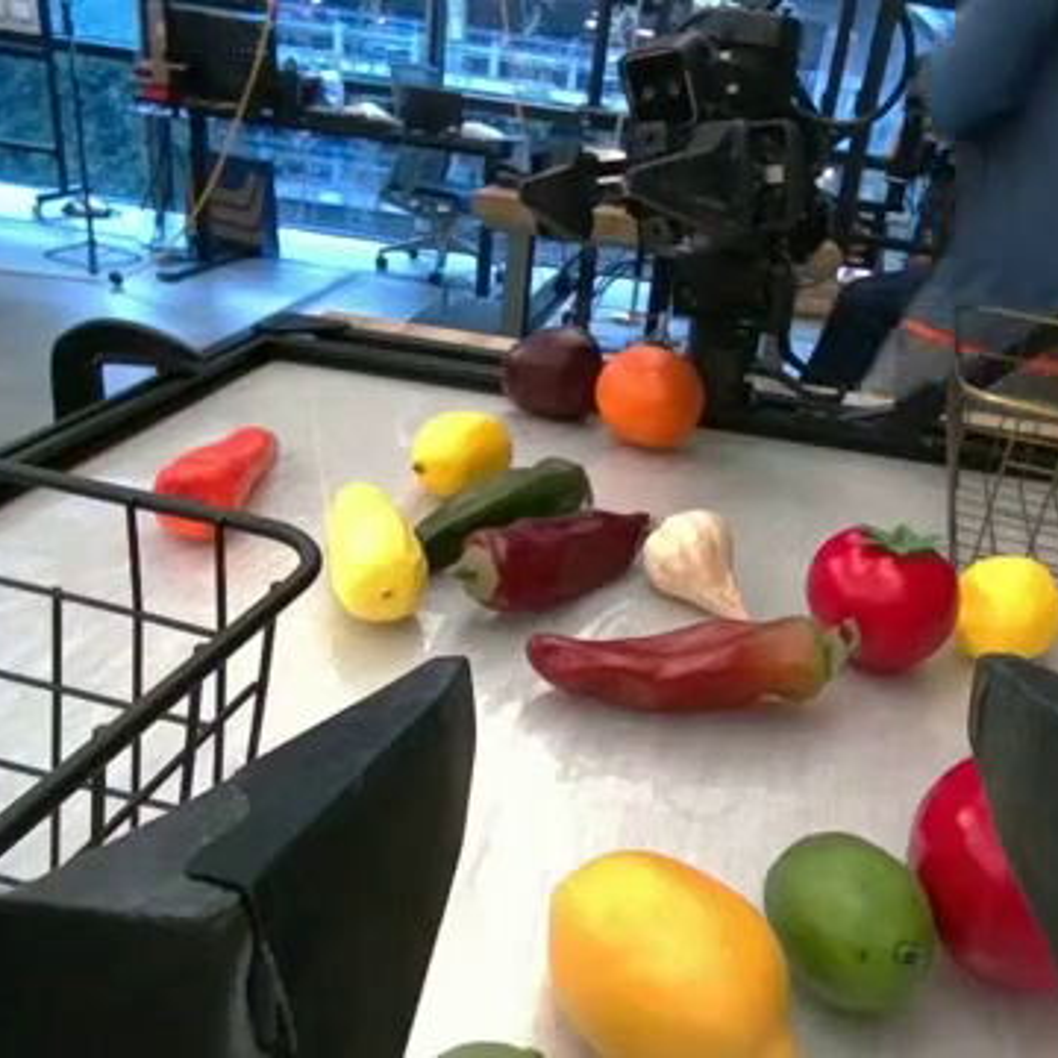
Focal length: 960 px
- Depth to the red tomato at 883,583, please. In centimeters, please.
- about 42.6 centimeters
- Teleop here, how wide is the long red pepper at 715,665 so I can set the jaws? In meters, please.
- about 0.035 meters
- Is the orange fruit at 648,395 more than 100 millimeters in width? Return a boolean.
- false
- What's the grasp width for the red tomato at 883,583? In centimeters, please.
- about 6.6 centimeters
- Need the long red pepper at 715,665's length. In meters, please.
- about 0.129 meters
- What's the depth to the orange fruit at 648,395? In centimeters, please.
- about 65.5 centimeters
